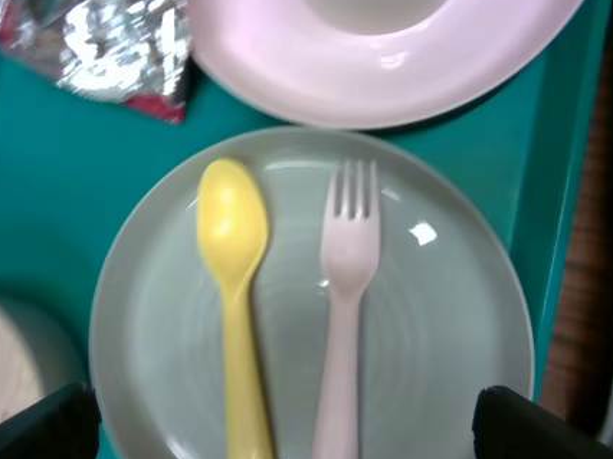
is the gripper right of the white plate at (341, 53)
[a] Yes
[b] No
[b]
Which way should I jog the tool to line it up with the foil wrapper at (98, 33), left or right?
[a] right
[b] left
[b]
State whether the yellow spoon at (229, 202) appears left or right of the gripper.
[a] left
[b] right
[a]
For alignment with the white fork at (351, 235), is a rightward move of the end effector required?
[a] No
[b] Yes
[b]
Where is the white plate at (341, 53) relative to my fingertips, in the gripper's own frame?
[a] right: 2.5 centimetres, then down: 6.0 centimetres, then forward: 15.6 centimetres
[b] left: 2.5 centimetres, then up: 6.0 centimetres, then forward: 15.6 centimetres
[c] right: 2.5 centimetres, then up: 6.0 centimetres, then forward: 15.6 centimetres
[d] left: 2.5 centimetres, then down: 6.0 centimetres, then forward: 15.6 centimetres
[c]
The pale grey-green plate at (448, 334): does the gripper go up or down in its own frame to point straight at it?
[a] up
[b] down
[b]
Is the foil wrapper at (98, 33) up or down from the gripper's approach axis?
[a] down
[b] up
[b]
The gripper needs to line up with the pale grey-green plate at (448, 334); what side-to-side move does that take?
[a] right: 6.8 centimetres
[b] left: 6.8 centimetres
[a]
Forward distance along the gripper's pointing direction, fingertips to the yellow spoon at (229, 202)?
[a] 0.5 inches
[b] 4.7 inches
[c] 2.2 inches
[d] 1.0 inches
[b]
